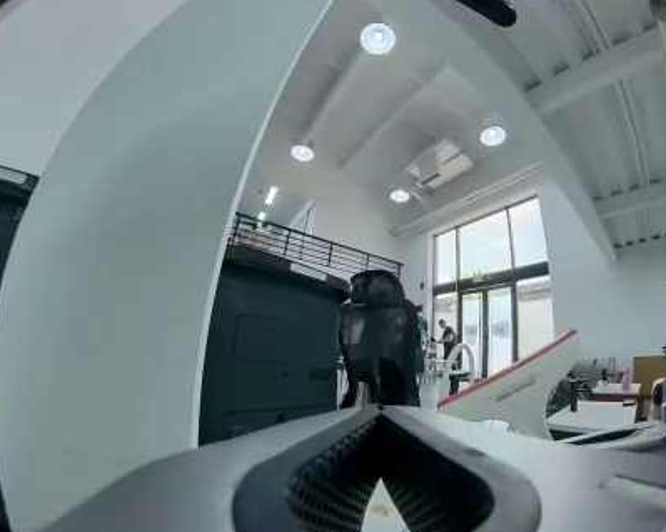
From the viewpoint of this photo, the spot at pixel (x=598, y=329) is 2.65 meters away.
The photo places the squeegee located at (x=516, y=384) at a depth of 0.16 meters.
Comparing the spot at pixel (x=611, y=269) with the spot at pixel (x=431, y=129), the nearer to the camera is the spot at pixel (x=611, y=269).
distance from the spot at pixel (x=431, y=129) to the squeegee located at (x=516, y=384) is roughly 5.80 meters
